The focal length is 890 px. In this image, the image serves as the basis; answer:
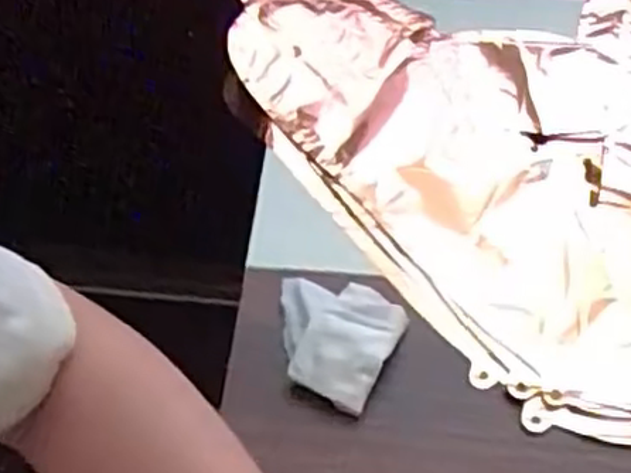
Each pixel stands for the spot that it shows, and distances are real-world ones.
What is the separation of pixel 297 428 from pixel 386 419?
4.3cm

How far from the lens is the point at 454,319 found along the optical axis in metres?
0.469

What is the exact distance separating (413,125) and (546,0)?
18.9cm

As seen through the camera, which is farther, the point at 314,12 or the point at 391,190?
the point at 314,12

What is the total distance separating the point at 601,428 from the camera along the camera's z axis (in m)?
0.434

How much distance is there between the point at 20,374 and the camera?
0.342 metres

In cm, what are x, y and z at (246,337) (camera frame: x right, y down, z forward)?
(-3.6, 5.3, 46.9)

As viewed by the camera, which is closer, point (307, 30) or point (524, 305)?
point (524, 305)

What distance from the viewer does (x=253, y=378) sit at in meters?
0.451

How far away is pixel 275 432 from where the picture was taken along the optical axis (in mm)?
430

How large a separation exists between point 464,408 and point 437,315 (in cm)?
5.5

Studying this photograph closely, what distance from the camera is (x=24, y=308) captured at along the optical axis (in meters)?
0.349

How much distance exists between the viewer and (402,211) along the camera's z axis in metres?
0.518

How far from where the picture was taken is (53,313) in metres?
0.360

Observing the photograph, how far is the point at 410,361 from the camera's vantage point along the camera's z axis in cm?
45.2

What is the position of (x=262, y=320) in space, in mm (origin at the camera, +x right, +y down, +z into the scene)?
(-28, 45, 475)

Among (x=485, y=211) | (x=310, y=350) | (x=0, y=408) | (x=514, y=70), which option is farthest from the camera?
(x=514, y=70)

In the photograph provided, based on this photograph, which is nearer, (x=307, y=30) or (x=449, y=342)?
(x=449, y=342)

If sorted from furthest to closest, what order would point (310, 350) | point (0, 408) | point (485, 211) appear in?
1. point (485, 211)
2. point (310, 350)
3. point (0, 408)

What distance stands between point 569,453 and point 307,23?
34.7 cm

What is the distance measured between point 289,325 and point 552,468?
151 mm

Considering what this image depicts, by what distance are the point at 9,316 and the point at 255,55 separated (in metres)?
0.300

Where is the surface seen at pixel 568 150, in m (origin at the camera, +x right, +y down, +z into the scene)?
(0.160, -0.054, 0.552)
